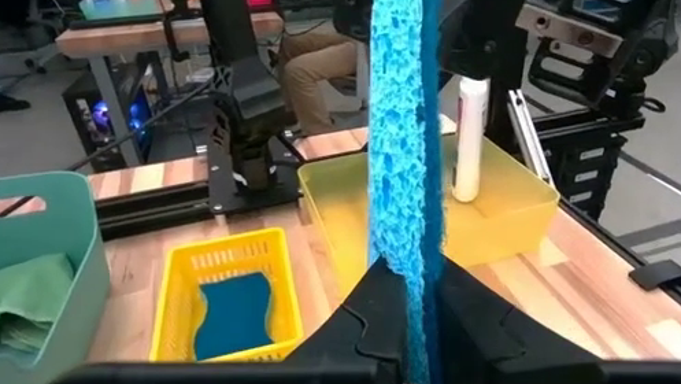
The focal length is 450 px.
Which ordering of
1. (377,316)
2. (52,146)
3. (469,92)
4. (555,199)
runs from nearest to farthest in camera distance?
(377,316) → (555,199) → (469,92) → (52,146)

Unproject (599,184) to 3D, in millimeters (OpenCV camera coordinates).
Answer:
(457, -13, 747)

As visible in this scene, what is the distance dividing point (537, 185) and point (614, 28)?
32.2cm

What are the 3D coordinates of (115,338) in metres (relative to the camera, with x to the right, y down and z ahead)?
(-0.213, 0.139, 0.437)

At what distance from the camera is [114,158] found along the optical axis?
92.52 inches

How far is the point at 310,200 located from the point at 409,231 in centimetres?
41.3

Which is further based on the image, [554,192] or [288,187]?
[288,187]

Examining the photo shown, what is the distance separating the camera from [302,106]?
2387mm

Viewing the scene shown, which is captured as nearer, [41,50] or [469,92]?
[469,92]

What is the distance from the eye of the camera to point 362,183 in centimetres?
60.4

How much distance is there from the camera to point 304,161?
65.5cm

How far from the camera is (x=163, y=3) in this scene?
1.76m

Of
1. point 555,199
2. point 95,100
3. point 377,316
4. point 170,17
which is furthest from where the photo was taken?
point 95,100

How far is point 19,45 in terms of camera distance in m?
4.06

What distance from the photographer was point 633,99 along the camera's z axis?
2.233 ft

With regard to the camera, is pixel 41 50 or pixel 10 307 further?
pixel 41 50

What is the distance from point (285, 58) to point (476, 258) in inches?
80.72

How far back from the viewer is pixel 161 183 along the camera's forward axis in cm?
68.0

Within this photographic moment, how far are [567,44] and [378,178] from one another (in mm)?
158

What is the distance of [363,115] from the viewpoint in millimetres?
2341

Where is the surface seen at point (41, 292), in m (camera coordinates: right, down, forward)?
(-0.289, 0.098, 0.450)

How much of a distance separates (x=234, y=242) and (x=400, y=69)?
38.9cm

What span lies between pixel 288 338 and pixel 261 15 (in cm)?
150.3
